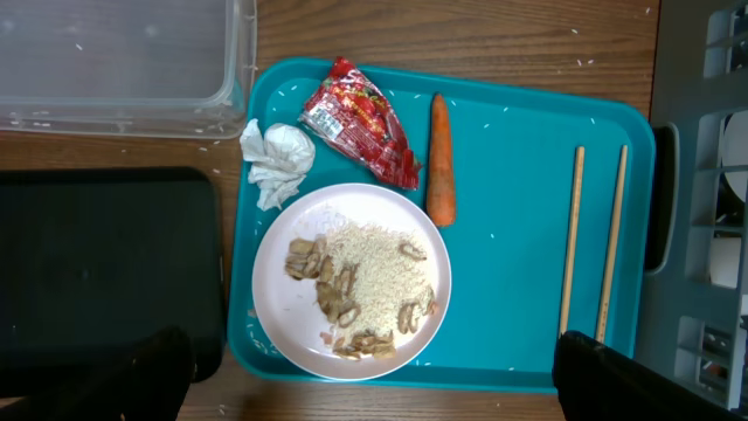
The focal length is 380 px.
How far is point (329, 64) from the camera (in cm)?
35.4
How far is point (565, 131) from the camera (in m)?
0.395
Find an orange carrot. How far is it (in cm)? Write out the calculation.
Location: (440, 193)
Edges: (441, 97), (441, 226)
Apparent size = 226 - 97 = 129 px
Actual size ≈ 12.6 cm
Depth = focal length × actual size / apparent size = 380 × 12.6 / 129 = 37.1 cm
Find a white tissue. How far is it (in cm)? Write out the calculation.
Location: (278, 156)
Edges: (251, 167), (315, 151)
Apparent size = √((315 - 251)² + (167 - 151)²) = 66 px
Actual size ≈ 5.7 cm
Depth = focal length × actual size / apparent size = 380 × 5.7 / 66 = 32.8 cm
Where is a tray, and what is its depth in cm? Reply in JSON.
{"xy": [520, 128], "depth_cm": 38.9}
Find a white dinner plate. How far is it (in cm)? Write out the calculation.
Location: (362, 204)
Edges: (253, 281), (450, 281)
Apparent size = 450 - 253 = 197 px
Actual size ≈ 18.7 cm
Depth = focal length × actual size / apparent size = 380 × 18.7 / 197 = 36.1 cm
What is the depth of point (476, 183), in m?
0.385
